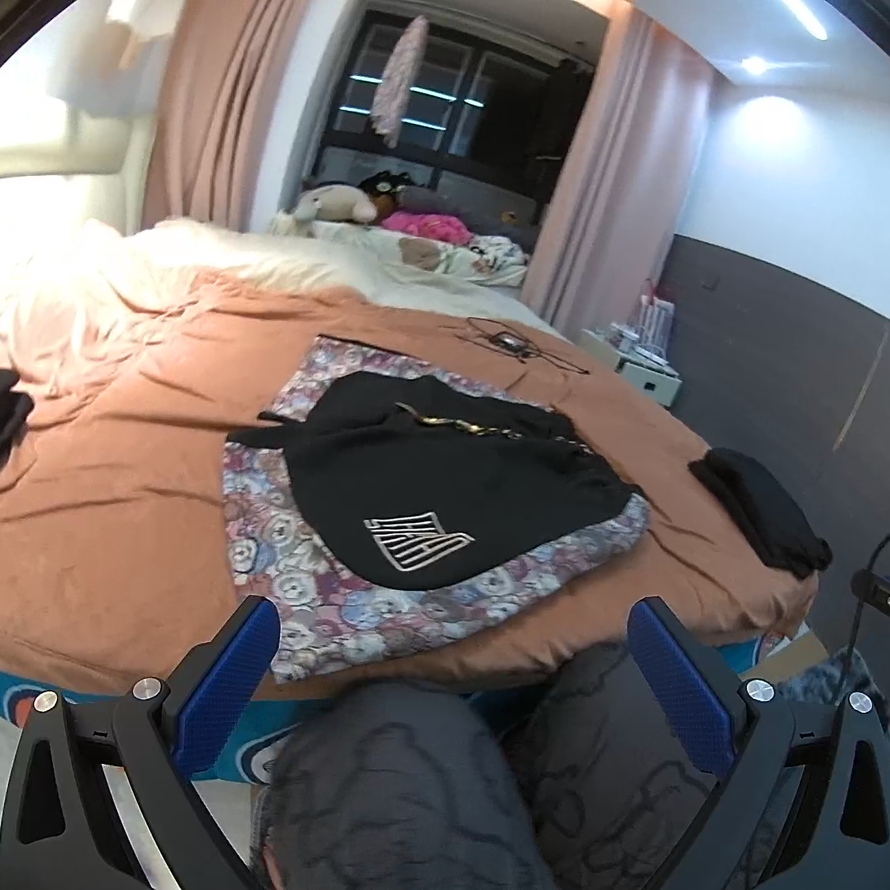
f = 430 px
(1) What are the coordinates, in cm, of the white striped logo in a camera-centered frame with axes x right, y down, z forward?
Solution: (-3.2, 5.8, 36.7)
